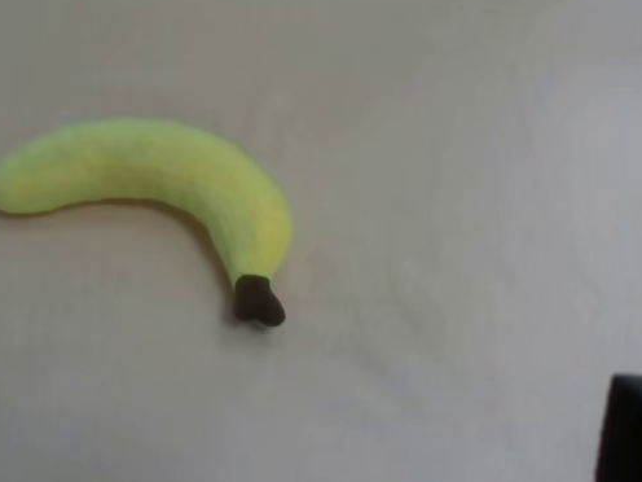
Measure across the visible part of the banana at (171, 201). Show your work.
Physical span ≈ 15.7 cm
Edge pixels: (34, 140), (285, 253)
Span in pixels = sqrt((285 - 34)^2 + (253 - 140)^2) = 275 px
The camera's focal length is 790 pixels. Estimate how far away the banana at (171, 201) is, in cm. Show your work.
Distance = focal length * physical span / span in pixels = 790 * 15.7 / 275 = 45.1 cm
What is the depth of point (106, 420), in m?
0.379
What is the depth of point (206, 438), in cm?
37.7
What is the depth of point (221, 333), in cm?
41.0
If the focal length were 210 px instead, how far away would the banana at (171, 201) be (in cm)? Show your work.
Distance = focal length * physical span / span in pixels = 210 * 15.7 / 275 = 12.0 cm
